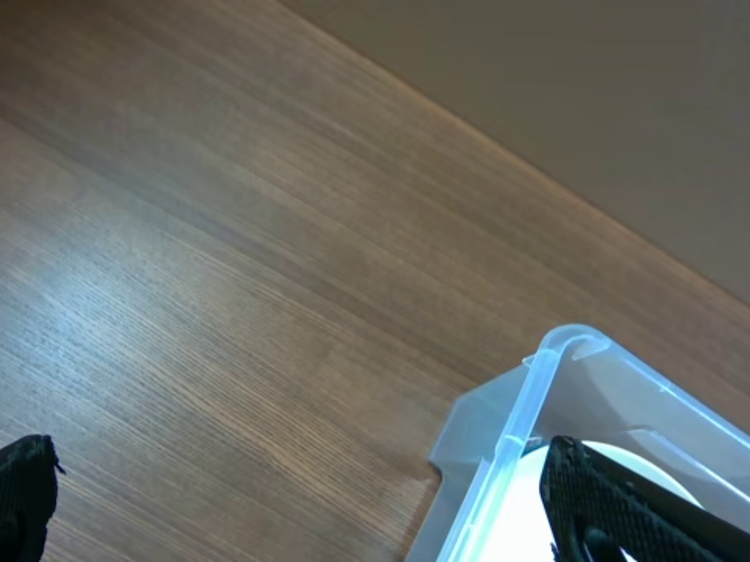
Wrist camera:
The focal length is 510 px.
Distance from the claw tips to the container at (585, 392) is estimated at 302 mm.
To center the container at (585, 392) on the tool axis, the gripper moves 185 mm to the right and 138 mm down.
